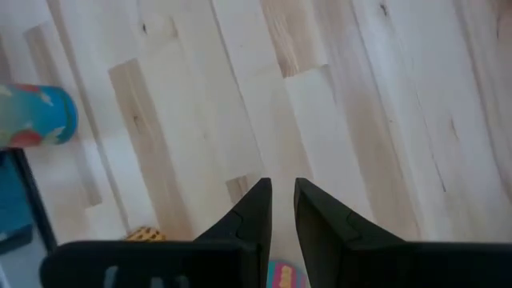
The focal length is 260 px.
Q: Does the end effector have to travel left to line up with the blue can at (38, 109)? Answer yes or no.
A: Yes
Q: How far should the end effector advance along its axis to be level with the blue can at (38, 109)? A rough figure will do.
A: It's 15 cm.
